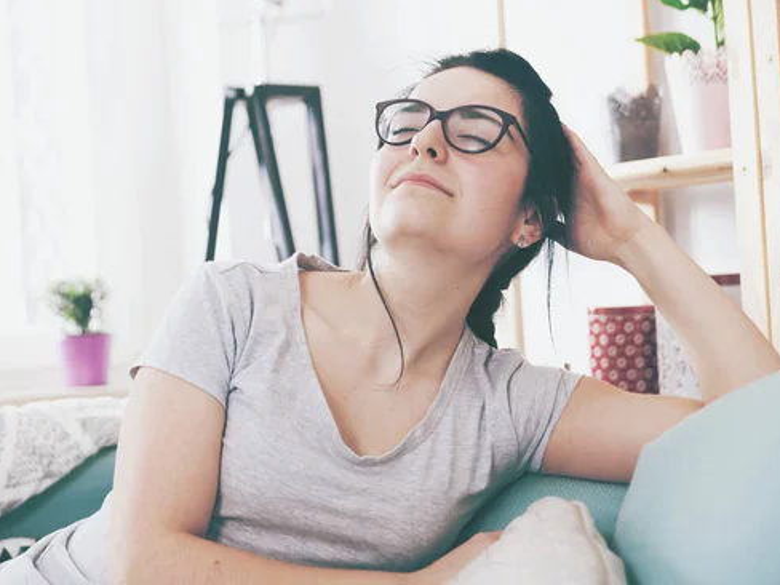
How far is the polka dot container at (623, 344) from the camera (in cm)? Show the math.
Endpoints: (631, 306), (631, 391)
Actual span ≈ 15.2 cm
Span in pixels = 391 - 306 = 85 px
Focal length ≈ 1100 px
Distance = focal length × actual span / span in pixels = 1100 × 15.2 / 85 = 196.7 cm
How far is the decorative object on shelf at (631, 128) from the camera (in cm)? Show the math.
Endpoints: (622, 88), (622, 162)
Actual span ≈ 12.9 cm
Span in pixels = 162 - 88 = 74 px
Distance = focal length × actual span / span in pixels = 1100 × 12.9 / 74 = 191.8 cm
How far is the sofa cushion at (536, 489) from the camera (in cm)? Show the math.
Endpoints: (466, 526), (615, 530)
Actual span ≈ 17.0 cm
Span in pixels = √((615 - 466)² + (530 - 526)²) = 149 px
Distance = focal length × actual span / span in pixels = 1100 × 17.0 / 149 = 125.5 cm
